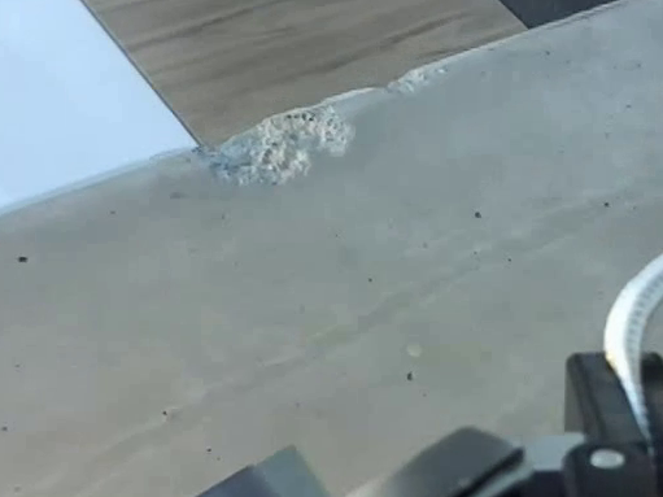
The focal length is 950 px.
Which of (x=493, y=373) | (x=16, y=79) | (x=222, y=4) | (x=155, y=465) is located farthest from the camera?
(x=222, y=4)

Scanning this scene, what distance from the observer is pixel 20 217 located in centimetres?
79.8

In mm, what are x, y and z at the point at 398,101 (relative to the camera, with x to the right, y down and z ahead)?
(69, -145, 957)

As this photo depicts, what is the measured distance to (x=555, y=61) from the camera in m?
1.065

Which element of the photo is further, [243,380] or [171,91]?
[171,91]

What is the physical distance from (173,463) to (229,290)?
15.5 cm

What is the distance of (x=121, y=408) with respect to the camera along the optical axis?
0.702 metres

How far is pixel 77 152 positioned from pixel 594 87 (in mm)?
961

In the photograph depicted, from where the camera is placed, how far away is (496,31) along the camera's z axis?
7.125 ft

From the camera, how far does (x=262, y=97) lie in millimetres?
1870

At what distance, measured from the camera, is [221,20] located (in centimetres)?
199.1

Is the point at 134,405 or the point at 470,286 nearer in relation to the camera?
the point at 134,405

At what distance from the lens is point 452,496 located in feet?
0.371

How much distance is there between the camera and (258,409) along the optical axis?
2.338 feet

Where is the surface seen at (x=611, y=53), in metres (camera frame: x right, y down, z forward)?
(0.328, -0.228, 1.101)

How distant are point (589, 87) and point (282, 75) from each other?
963 millimetres

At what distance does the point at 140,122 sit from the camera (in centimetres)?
177.0

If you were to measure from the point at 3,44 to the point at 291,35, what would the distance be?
53.5 centimetres

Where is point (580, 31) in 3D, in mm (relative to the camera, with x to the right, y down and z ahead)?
(294, -255, 1114)

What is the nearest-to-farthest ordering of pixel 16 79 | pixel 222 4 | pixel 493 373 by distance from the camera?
1. pixel 493 373
2. pixel 16 79
3. pixel 222 4

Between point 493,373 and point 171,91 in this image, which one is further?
point 171,91

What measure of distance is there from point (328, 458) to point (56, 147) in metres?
1.138

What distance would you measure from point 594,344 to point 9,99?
1.242 meters
